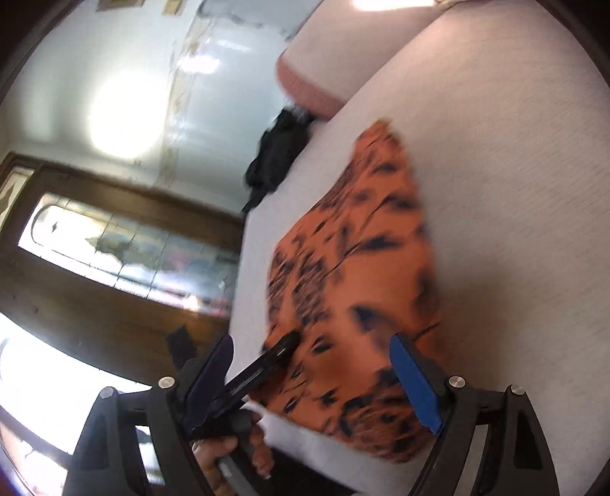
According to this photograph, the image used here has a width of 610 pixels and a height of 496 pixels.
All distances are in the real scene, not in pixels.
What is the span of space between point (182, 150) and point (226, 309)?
860 millimetres

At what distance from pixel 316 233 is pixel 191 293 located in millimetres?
996

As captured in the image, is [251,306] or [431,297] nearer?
[431,297]

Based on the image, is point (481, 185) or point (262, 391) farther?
point (262, 391)

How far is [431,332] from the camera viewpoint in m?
0.120

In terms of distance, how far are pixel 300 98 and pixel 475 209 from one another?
0.591 metres

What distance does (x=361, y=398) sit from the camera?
133 millimetres

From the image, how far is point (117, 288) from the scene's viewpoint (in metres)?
0.843

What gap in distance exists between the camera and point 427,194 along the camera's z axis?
0.651ft

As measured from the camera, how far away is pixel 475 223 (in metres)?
0.146

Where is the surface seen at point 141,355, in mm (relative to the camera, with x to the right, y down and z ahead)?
(-753, 390, 806)

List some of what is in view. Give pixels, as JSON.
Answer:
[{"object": "cloth", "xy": [358, 290]}]

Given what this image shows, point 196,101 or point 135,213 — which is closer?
point 196,101

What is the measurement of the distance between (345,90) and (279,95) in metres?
0.432

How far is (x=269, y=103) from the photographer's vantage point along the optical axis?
0.782m

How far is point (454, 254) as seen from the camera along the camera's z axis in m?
0.159

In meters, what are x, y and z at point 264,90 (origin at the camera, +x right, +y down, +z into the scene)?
(-0.175, -0.707, 0.727)

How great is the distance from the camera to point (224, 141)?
37.99 inches
